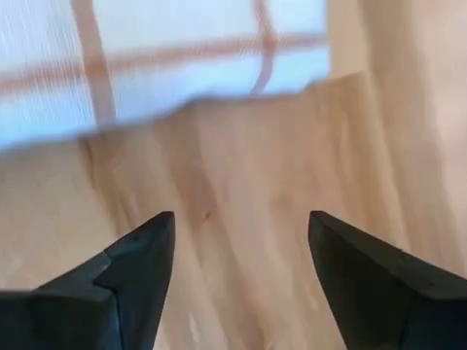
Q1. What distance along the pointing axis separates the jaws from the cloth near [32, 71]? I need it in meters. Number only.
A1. 0.037

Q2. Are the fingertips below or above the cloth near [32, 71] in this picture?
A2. Below.

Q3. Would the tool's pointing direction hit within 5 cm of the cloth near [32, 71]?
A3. No.

